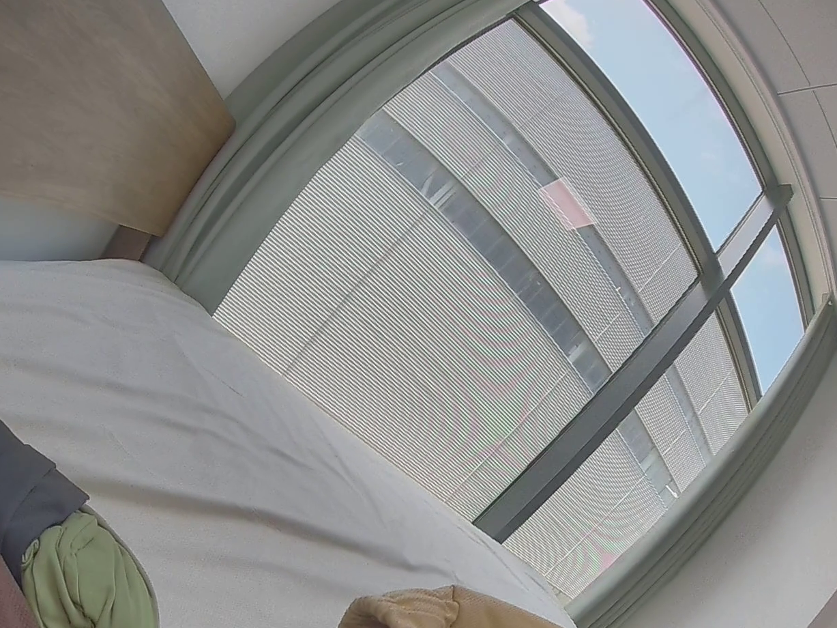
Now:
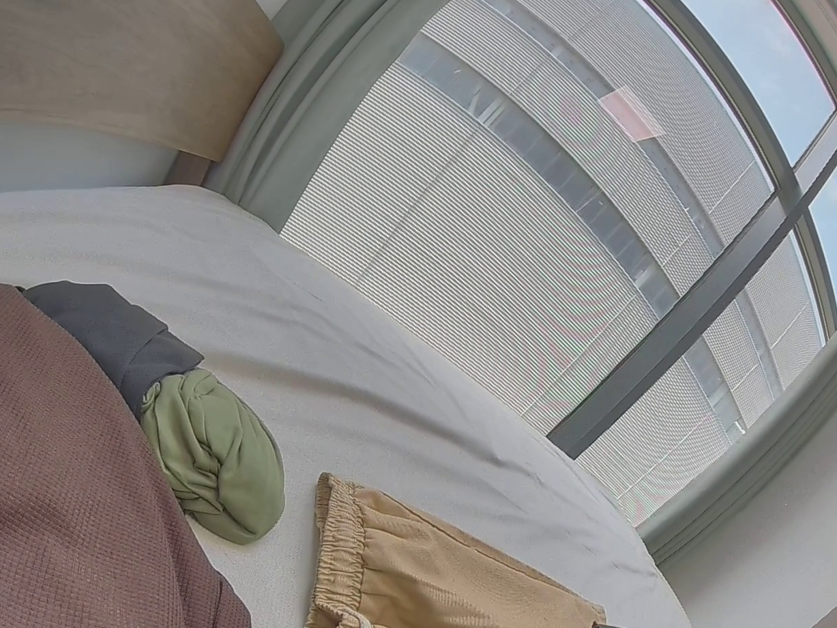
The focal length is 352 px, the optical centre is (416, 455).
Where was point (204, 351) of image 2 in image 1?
[92, 486]
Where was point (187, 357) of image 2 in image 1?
[70, 501]
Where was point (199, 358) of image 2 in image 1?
[84, 498]
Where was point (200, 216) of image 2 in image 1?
[128, 299]
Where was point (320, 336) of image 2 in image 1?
[228, 445]
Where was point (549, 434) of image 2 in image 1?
[484, 512]
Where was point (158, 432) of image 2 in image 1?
[36, 593]
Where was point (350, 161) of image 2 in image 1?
[289, 248]
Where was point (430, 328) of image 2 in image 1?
[358, 416]
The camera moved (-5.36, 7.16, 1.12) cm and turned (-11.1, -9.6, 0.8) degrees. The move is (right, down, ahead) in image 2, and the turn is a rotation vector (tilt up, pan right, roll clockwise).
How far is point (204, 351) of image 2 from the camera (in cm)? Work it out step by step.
Match in image 1: (92, 486)
Lens distortion: too large to triangulate
Depth: about 30.5 cm
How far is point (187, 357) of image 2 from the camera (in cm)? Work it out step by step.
Match in image 1: (70, 501)
Lens distortion: too large to triangulate
Depth: about 23.8 cm
